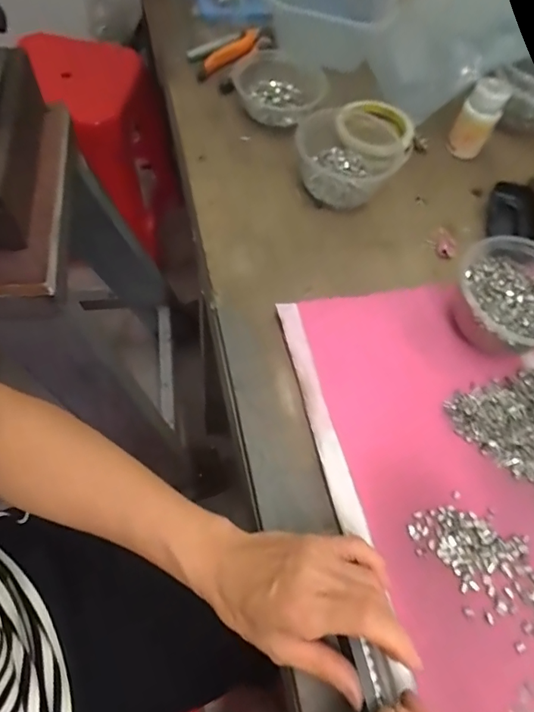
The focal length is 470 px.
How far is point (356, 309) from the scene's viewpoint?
45.0cm

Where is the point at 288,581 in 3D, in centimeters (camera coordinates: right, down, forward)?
(1.3, 14.1, 29.8)

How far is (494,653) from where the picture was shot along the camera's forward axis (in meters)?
0.334

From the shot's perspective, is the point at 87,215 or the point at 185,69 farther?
the point at 87,215

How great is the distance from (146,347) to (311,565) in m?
0.892

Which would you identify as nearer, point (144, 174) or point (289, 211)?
point (289, 211)

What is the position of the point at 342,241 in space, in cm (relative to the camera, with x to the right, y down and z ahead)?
(8.3, -12.7, 51.6)

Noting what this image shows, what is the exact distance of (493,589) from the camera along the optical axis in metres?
0.351

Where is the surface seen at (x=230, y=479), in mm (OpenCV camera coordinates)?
(-86, 293, 1121)

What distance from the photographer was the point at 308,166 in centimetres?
52.2

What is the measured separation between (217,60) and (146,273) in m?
0.506

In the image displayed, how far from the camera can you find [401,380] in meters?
0.425

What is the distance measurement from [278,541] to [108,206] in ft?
2.291

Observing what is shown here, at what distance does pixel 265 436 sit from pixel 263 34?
56.4 cm

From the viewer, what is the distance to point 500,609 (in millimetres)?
346

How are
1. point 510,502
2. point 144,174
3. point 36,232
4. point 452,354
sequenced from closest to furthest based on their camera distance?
point 510,502 < point 452,354 < point 36,232 < point 144,174

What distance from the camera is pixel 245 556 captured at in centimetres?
33.3

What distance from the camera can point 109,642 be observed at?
0.498m

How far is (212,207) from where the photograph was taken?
1.665 feet

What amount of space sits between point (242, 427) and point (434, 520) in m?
0.170

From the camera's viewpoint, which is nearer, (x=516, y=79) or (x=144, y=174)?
(x=516, y=79)

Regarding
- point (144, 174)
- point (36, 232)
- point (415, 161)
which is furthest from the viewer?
point (144, 174)

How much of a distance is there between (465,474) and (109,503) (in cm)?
28.4
